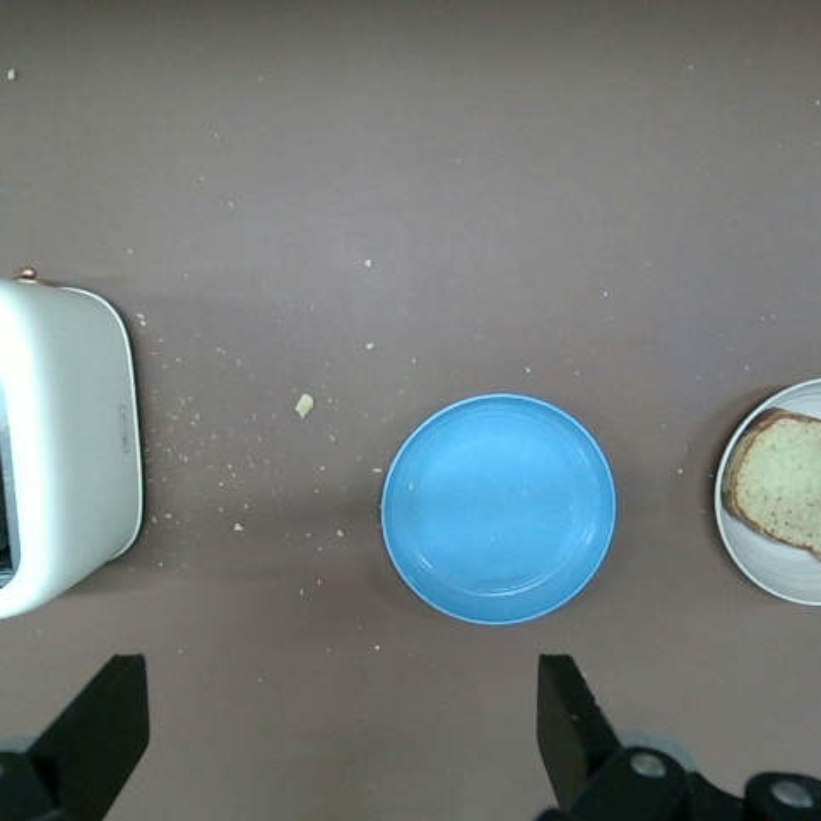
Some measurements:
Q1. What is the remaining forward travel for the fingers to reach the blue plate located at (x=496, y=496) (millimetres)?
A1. The blue plate located at (x=496, y=496) is 409mm ahead.

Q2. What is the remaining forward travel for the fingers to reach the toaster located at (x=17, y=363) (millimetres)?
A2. The toaster located at (x=17, y=363) is 248mm ahead.

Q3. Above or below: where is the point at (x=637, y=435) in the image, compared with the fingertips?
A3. In the image, the point at (x=637, y=435) is above the fingertips.

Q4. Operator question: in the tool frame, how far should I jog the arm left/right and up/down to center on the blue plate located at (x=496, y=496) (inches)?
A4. Move the gripper 4.1in to the right and 1.7in down.

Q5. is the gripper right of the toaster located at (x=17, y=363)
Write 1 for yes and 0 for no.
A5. 1

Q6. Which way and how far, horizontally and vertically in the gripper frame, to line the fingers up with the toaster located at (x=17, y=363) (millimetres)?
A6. The sideways and vertical offset from the gripper's axis to the toaster located at (x=17, y=363) is 217mm to the left and 74mm up.

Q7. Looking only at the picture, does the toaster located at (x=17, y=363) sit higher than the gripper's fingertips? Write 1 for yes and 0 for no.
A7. 1.

